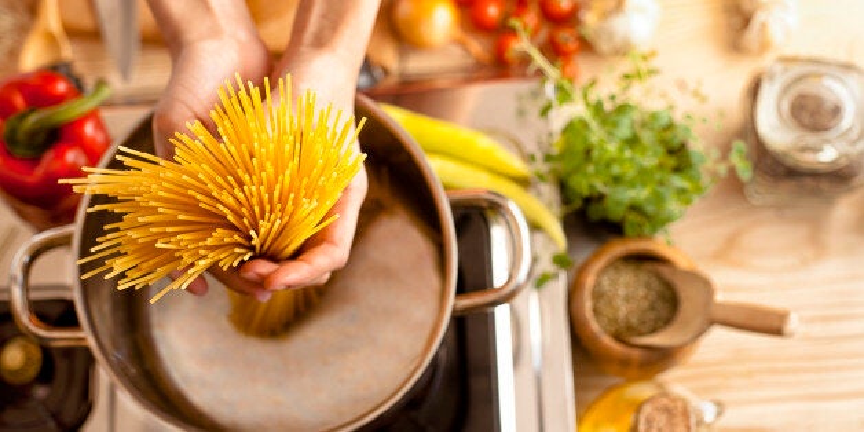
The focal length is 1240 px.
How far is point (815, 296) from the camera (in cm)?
103.7
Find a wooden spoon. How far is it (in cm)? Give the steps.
Position in the image: (709, 312)
Opposite edges: (628, 337), (797, 319)
Apparent size = √((797 - 628)² + (337 - 319)²) = 170 px
Real size ≈ 12.7 cm
Distance from the camera = focal length · real size / apparent size = 1240 · 12.7 / 170 = 92.6 cm
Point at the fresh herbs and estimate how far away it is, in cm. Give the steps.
Position in the image: (626, 150)
Opposite edges: (522, 46), (695, 200)
Apparent size = √((695 - 522)² + (200 - 46)²) = 232 px
Real size ≈ 17.8 cm
Distance from the camera = focal length · real size / apparent size = 1240 · 17.8 / 232 = 95.1 cm
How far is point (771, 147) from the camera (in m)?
0.999
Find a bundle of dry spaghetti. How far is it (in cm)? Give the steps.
Position in the image: (226, 197)
Opposite edges: (83, 277), (361, 125)
Apparent size = √((361 - 83)² + (277 - 125)²) = 317 px
Real size ≈ 18.1 cm
Distance from the camera = focal length · real size / apparent size = 1240 · 18.1 / 317 = 70.8 cm
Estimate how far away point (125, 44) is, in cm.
107.3
